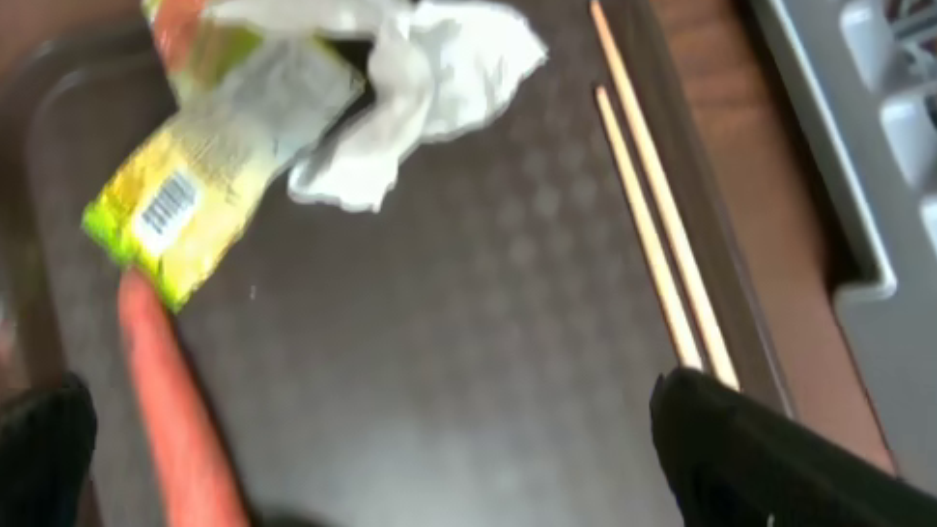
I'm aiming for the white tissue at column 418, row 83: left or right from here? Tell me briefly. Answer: Right, that's it.
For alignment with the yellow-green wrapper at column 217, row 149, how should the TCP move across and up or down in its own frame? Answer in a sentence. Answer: You'd move 6.3 cm left and 2.7 cm down.
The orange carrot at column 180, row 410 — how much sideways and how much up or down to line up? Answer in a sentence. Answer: Slide 7.3 cm left and 11.1 cm down.
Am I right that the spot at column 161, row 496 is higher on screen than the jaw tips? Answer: No.
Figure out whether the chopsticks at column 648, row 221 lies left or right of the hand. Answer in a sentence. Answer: I'd say right.
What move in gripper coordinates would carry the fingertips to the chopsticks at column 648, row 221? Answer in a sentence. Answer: It's 12.2 cm right, 6.7 cm down and 17.3 cm forward in the gripper's frame.
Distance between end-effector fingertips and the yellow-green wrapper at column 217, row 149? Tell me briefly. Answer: About 17.3 cm from the yellow-green wrapper at column 217, row 149.
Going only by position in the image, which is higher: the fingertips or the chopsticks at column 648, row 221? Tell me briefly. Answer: The chopsticks at column 648, row 221 is higher in the image.
